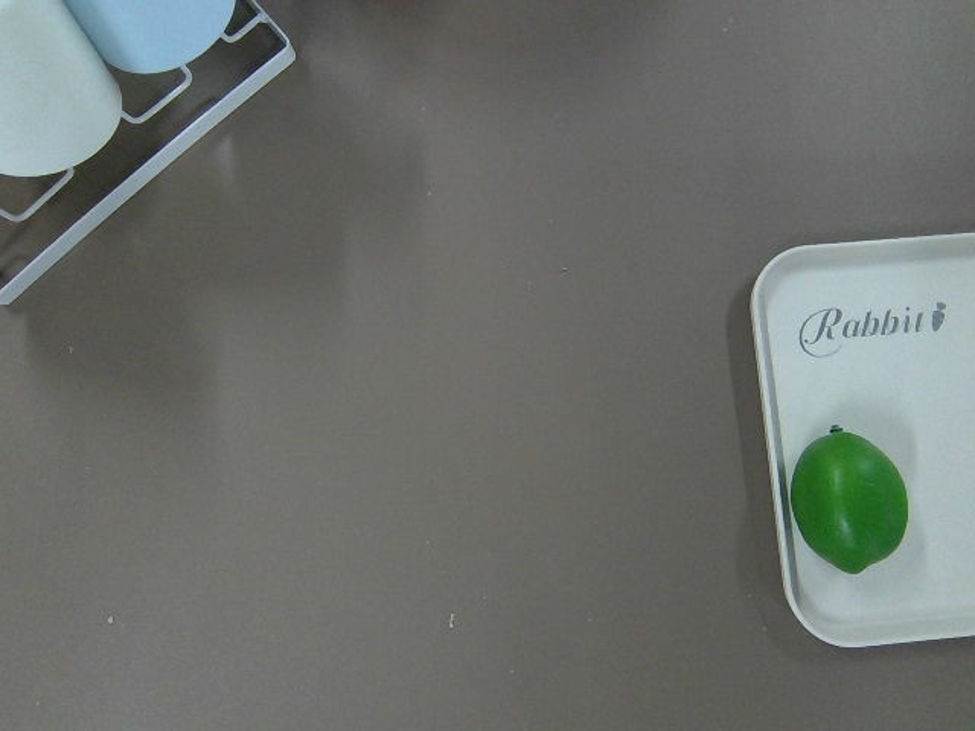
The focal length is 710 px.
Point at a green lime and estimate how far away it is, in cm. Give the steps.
Position in the image: (849, 501)
Endpoints: (803, 536), (893, 464)
Apparent span = sqrt((893 - 803)^2 + (536 - 464)^2) = 115 px
True span: about 5.8 cm
Depth = focal length * true span / apparent span = 710 * 5.8 / 115 = 35.8 cm
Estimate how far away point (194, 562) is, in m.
0.39
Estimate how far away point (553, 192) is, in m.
0.42
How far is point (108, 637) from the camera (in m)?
0.39
